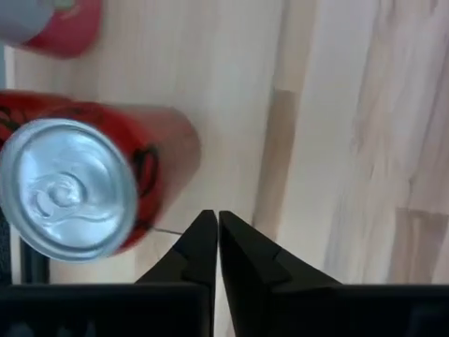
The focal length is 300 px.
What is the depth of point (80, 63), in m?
0.221
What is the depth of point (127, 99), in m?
0.221
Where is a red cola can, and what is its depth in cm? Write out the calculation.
Pixel: (98, 163)
Edge pixels: (98, 104), (98, 257)
Size in pixels = 257 - 104 = 153 px
Actual size: about 5.8 cm
Distance from the camera = focal length * actual size / size in pixels = 300 * 5.8 / 153 = 11.4 cm
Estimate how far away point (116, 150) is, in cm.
10.4
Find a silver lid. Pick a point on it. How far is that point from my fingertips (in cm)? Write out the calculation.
Where the fingertips would meet: at (216, 224), depth: about 11.0 cm
Silver lid: at (67, 187), depth: about 10.8 cm
Forward = object depth - fingertip depth = 10.8 - 11.0 = -0.2 cm
Right of the fingertips: about -5.3 cm
Down from the fingertips: about -1.3 cm
Distance = sqrt(forward^2 + right^2 + down^2) = sqrt((-0.2)^2 + (-5.3)^2 + (-1.3)^2) = 5.5 cm
